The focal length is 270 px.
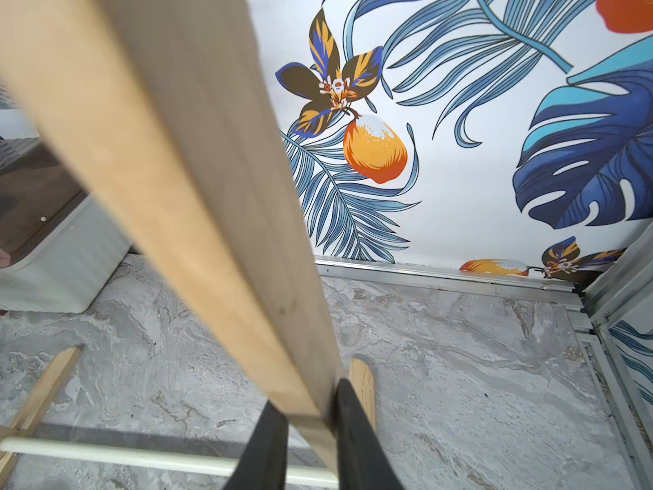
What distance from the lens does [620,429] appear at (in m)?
0.301

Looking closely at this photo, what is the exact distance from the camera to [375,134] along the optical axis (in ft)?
1.057

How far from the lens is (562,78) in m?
0.253

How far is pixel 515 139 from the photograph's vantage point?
298 millimetres

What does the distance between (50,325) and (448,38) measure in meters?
0.672

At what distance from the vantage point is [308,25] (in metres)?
0.261

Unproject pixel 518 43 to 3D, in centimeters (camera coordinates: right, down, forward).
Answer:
(16.5, -16.2, 24.2)

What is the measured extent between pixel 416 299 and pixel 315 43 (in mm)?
332

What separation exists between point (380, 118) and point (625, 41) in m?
0.198

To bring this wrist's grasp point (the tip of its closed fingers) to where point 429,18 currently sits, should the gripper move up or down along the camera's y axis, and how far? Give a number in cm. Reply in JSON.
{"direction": "up", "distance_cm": 23.3}

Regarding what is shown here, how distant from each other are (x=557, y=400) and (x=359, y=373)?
0.217 meters

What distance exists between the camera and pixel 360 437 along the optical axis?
0.227ft

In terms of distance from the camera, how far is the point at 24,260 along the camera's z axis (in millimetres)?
352

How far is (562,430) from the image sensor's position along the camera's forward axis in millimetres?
300

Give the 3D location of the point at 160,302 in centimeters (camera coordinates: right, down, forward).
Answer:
(-28.0, 9.0, 45.1)

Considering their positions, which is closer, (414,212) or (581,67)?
(581,67)

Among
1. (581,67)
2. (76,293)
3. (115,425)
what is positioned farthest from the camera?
(76,293)

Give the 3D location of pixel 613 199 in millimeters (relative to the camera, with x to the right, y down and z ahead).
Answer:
(322, -48, 323)

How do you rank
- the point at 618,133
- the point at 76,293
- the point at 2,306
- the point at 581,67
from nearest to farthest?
the point at 581,67 → the point at 618,133 → the point at 76,293 → the point at 2,306

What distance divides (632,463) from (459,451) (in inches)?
6.16

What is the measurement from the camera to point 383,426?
314 mm

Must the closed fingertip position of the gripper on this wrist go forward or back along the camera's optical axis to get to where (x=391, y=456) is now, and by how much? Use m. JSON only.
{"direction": "back", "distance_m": 0.032}

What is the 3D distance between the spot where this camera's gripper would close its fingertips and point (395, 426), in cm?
27.1

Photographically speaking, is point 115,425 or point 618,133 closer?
point 618,133

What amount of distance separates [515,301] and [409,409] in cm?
20.9

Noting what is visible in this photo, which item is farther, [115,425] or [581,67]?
[115,425]

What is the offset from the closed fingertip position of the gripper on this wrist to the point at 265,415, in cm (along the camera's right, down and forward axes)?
(-1.3, -0.5, -2.0)
